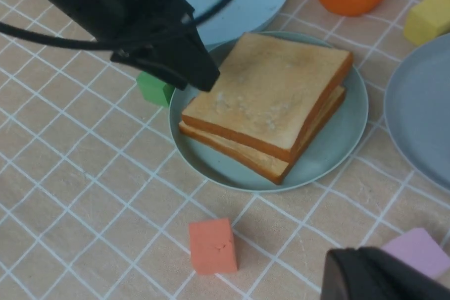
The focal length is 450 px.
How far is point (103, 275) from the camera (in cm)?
40.9
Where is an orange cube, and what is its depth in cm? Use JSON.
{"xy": [213, 257], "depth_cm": 36.0}
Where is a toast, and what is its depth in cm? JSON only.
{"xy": [281, 76], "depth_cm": 41.4}
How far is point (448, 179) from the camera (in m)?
0.381
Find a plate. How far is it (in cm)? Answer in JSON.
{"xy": [433, 96], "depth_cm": 42.0}
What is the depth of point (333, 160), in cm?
40.7
